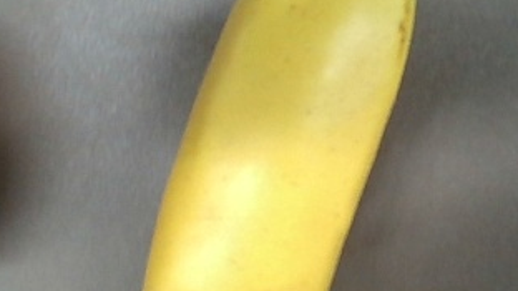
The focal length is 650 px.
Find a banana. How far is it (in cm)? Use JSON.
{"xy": [302, 73], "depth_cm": 11.2}
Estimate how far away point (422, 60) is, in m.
0.146
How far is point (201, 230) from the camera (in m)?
0.117
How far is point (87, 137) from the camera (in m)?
0.153
